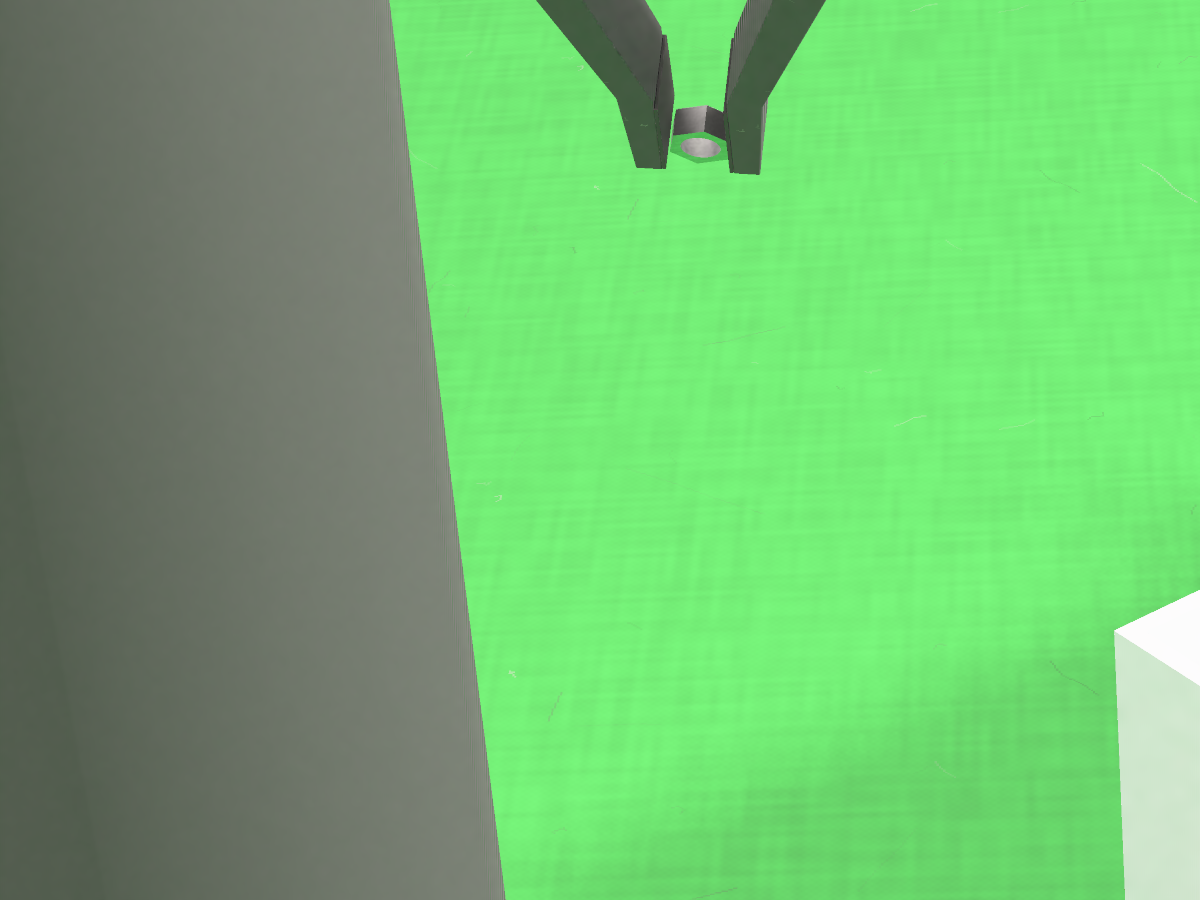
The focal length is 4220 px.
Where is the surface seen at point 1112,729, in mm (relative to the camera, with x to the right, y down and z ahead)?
(138, 75, 1135)

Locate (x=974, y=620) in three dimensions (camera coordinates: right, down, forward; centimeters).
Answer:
(10.5, 4.8, 118.7)

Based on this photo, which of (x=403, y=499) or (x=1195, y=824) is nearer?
(x=403, y=499)

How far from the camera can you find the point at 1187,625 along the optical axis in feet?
3.17

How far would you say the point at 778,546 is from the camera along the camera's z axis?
48.43 inches

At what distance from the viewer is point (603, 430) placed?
1298 millimetres

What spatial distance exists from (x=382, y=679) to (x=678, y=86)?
113.6 cm

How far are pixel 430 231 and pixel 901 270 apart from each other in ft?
0.54

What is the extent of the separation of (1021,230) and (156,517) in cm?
104.6

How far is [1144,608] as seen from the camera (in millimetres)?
1184

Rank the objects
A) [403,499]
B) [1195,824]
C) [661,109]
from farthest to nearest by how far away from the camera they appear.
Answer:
[1195,824]
[661,109]
[403,499]

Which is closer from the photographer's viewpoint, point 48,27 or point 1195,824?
point 48,27

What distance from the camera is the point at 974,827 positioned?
1.10m

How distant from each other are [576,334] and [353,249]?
99.3 centimetres

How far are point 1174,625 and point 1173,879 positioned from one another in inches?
2.40

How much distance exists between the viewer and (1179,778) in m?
0.96

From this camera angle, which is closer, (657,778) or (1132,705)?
(1132,705)

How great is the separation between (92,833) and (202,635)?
0.02m

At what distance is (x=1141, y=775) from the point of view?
38.27 inches

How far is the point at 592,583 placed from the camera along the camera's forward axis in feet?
4.01

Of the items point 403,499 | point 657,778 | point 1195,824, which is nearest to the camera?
point 403,499

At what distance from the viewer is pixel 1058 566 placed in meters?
1.21

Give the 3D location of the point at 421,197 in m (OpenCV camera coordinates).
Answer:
(-0.061, -0.087, 1.445)
